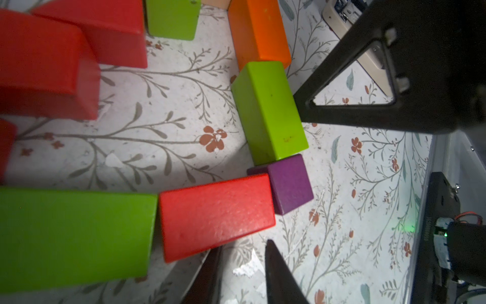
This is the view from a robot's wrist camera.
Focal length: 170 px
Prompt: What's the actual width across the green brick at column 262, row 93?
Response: I'd say 3.9 centimeters.

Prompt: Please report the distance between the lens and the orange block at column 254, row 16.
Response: That's 11.5 centimeters.

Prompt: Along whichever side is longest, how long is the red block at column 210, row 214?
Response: It measures roughly 5.7 centimeters.

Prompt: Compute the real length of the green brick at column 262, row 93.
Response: 6.0 centimeters.

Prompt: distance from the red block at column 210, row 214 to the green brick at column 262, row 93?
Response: About 7.3 centimeters.

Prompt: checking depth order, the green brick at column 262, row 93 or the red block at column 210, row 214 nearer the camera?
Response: That's the red block.

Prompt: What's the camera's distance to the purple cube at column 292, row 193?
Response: Approximately 10.4 centimeters.

